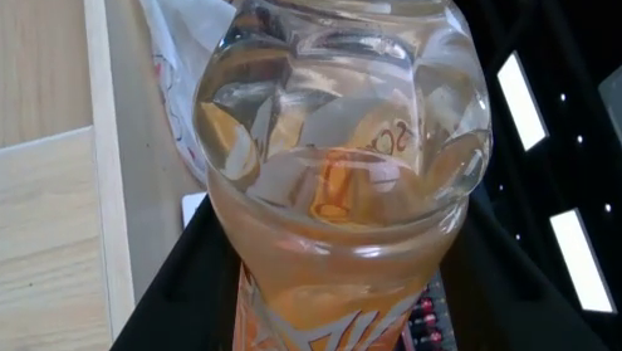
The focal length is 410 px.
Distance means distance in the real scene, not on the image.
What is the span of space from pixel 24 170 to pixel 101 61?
96 millimetres

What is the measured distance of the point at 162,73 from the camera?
1.301 ft

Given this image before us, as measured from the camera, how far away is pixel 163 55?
38.8 centimetres

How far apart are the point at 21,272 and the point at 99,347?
7.7cm

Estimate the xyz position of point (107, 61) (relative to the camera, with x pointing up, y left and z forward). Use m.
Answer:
(0.075, 0.133, 0.272)

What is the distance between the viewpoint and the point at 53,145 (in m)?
0.289

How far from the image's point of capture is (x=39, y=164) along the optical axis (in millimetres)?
285

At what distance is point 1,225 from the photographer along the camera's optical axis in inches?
10.80

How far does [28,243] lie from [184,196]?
0.152 metres

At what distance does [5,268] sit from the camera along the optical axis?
26.5 centimetres

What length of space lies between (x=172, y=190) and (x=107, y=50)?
0.149 metres

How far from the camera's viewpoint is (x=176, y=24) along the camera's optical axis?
56.0 centimetres

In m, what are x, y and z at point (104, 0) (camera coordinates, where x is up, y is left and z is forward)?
(0.121, 0.143, 0.290)

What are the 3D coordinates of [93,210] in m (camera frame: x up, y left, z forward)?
(-0.023, 0.142, 0.266)

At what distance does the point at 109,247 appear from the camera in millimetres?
234

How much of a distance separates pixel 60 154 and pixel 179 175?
0.460 ft

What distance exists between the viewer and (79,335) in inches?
9.59
